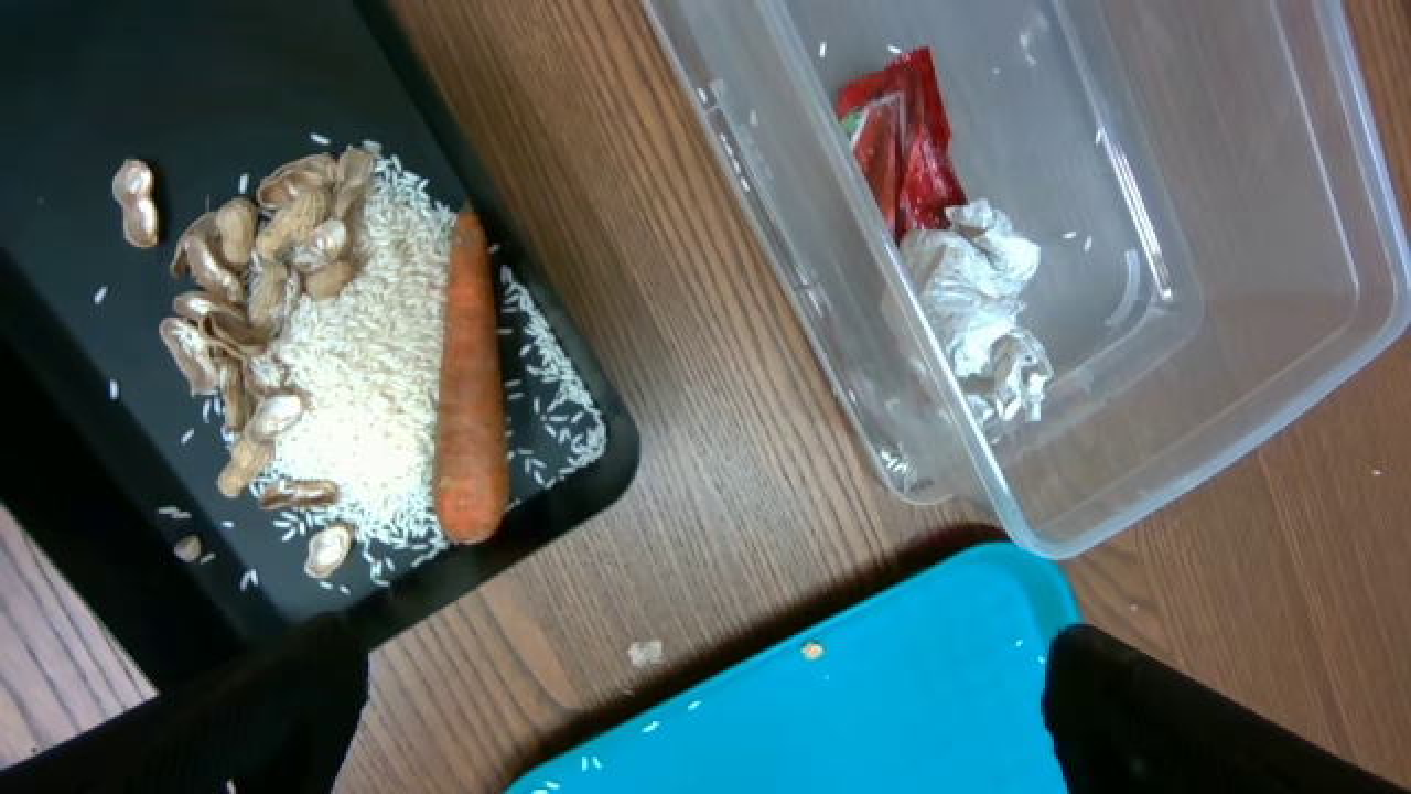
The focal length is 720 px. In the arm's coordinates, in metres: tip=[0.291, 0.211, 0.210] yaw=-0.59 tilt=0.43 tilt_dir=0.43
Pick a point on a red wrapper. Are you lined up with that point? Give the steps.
Red wrapper: at (894, 120)
Spot straight below the gripper: (586, 432)
Error right in the picture: about 0.121 m
Error up in the picture: about 0.130 m
Picture right, in the arm's axes = (cos(yaw), sin(yaw)) = (cos(-0.59), sin(-0.59)) = (0.831, -0.556)
Picture up, in the arm's axes = (-sin(yaw), cos(yaw)) = (0.556, 0.831)
Move = error right * picture right + error up * picture up = 0.121 * (0.831, -0.556) + 0.130 * (0.556, 0.831) = (0.173, 0.041) m
New position = tip + move = (0.291, 0.211) + (0.173, 0.041) = (0.464, 0.252) m
Length of the move = sqrt(0.173^2 + 0.041^2) = 0.178 m
Lined up (within 0.02 m)? 0.178 >= 0.02, so no
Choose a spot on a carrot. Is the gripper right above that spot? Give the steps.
Carrot: at (472, 466)
Spot straight below the gripper: (586, 432)
Error right in the picture: about -0.044 m
Error up in the picture: about -0.008 m
Picture right, in the arm's axes = (cos(yaw), sin(yaw)) = (cos(-0.59), sin(-0.59)) = (0.831, -0.556)
Picture up, in the arm's axes = (-sin(yaw), cos(yaw)) = (0.556, 0.831)
Move = error right * picture right + error up * picture up = -0.044 * (0.831, -0.556) + (-0.008) * (0.556, 0.831) = (-0.041, 0.018) m
New position = tip + move = (0.291, 0.211) + (-0.041, 0.018) = (0.250, 0.229) m
Length of the move = sqrt((-0.041)^2 + 0.018^2) = 0.045 m
Lined up (within 0.02 m)? 0.045 >= 0.02, so no
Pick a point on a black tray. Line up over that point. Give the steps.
Black tray: at (192, 87)
Spot straight below the gripper: (586, 432)
Error right in the picture: about -0.140 m
Error up in the picture: about 0.128 m
Picture right, in the arm's axes = (cos(yaw), sin(yaw)) = (cos(-0.59), sin(-0.59)) = (0.831, -0.556)
Picture up, in the arm's axes = (-sin(yaw), cos(yaw)) = (0.556, 0.831)
Move = error right * picture right + error up * picture up = -0.140 * (0.831, -0.556) + 0.128 * (0.556, 0.831) = (-0.045, 0.184) m
New position = tip + move = (0.291, 0.211) + (-0.045, 0.184) = (0.246, 0.395) m
Length of the move = sqrt((-0.045)^2 + 0.184^2) = 0.189 m
Lined up before moving (within 0.02 m)? 0.189 >= 0.02, so no
